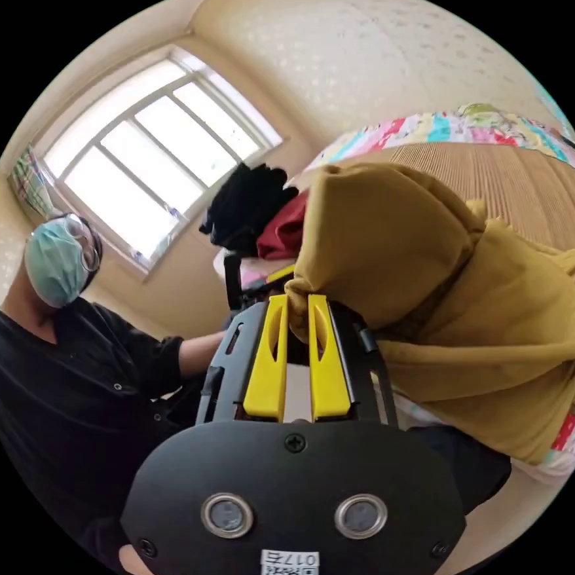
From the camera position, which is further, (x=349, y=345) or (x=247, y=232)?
(x=247, y=232)

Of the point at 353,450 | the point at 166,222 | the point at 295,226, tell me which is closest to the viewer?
the point at 353,450

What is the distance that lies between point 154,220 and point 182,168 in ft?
1.661

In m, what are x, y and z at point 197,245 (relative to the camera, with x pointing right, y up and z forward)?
(-0.749, 0.353, 1.421)

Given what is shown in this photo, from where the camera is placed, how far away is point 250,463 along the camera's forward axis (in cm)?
3.5

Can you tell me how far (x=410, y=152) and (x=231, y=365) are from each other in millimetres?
895

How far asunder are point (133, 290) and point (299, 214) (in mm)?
1510

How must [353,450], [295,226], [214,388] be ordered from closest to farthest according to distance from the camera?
[353,450], [214,388], [295,226]

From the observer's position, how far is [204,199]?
1412 mm

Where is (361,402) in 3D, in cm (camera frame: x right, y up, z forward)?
(2.7, -4.2, 5.6)

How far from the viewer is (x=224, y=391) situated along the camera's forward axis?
6.2cm

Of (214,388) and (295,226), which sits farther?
(295,226)

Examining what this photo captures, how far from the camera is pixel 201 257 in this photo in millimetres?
1443

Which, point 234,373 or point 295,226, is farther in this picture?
point 295,226

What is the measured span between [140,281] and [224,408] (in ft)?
5.504

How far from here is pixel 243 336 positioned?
8.6 centimetres

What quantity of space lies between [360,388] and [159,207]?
1.793m

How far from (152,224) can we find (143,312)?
0.735 meters

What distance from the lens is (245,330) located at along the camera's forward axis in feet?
0.295

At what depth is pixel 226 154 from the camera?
145.1 cm

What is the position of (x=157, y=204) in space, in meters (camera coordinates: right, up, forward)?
(-1.094, 0.713, 1.256)

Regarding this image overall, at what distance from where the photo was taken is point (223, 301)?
1.551 metres

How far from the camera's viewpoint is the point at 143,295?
1258mm
